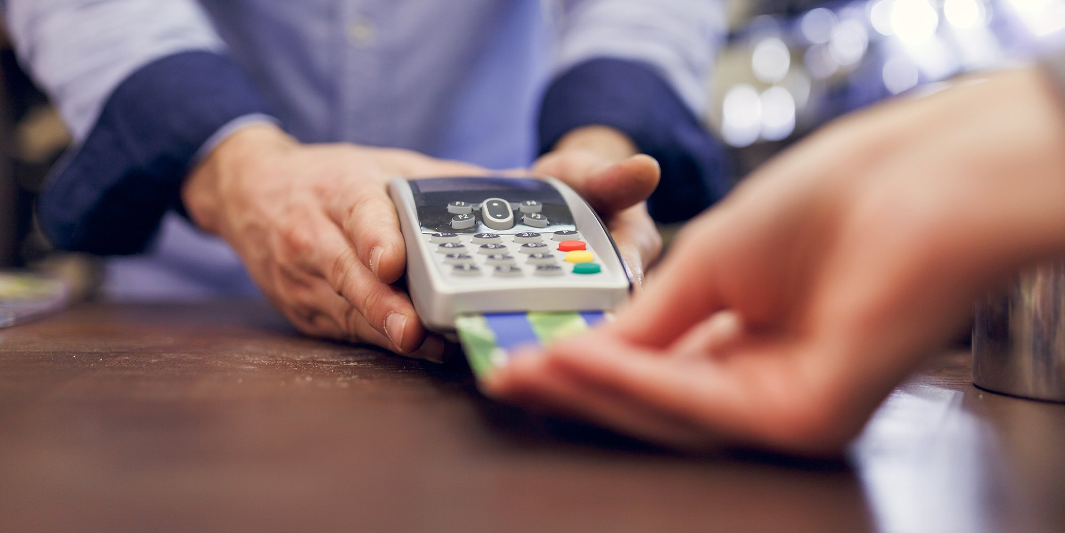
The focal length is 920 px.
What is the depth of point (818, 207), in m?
0.227
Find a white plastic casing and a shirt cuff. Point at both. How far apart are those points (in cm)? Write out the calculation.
White plastic casing: at (508, 291), depth: about 30.9 cm
Shirt cuff: at (144, 152), depth: about 52.0 cm
Gap across the image: about 22.3 cm
Depth gap = 52.0 - 30.9 = 21.1 cm
Total distance = sqrt(gap across the image^2 + depth gap^2) = sqrt(22.3^2 + 21.1^2) = 30.7 cm
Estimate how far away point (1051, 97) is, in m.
0.211
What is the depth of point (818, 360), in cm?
22.5
